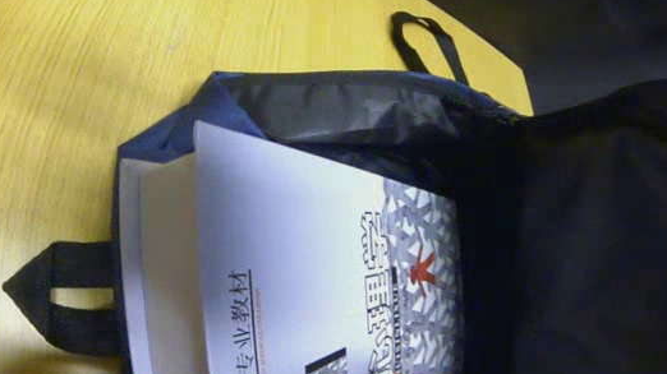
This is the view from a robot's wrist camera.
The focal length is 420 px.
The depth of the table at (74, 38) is 19.2 cm.
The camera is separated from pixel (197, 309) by 8.8 cm.
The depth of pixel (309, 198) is 12.9 cm.
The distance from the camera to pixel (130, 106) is 20.5 cm.
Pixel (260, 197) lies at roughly 11.0 cm from the camera.
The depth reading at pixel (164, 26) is 22.8 cm.
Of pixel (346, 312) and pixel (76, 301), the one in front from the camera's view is pixel (346, 312).
